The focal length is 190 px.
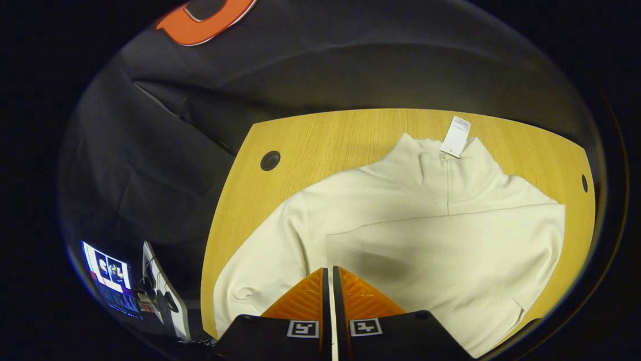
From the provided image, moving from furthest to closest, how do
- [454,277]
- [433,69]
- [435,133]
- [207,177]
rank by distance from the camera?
[207,177] > [435,133] > [433,69] > [454,277]

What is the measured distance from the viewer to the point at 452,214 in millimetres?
206

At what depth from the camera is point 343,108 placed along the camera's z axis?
1.280 ft

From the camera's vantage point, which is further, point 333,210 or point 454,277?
point 333,210

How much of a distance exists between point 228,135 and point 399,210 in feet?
2.045

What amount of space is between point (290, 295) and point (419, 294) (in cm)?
19.0

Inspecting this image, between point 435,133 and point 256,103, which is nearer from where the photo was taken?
point 435,133

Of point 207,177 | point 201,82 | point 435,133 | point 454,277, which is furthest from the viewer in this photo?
point 207,177

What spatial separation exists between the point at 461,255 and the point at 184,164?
840 millimetres

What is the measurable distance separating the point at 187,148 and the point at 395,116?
0.679m

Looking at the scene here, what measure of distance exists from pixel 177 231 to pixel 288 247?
859 millimetres

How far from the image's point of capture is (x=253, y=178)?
15.73 inches

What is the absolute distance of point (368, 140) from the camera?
334 mm

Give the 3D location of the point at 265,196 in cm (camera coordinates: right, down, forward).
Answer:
(-11.2, 3.5, 36.1)

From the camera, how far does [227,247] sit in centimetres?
34.3

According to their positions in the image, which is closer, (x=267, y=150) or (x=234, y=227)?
(x=234, y=227)

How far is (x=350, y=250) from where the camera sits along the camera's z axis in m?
0.239

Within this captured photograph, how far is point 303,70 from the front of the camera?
0.971 feet

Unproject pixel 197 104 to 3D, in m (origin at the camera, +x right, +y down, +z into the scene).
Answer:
(-0.395, -0.283, 0.442)

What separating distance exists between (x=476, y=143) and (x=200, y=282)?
4.835ft

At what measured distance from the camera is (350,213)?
26.6cm

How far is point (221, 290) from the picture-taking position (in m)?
0.285

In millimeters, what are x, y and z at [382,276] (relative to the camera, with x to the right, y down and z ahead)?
(83, 145, 205)
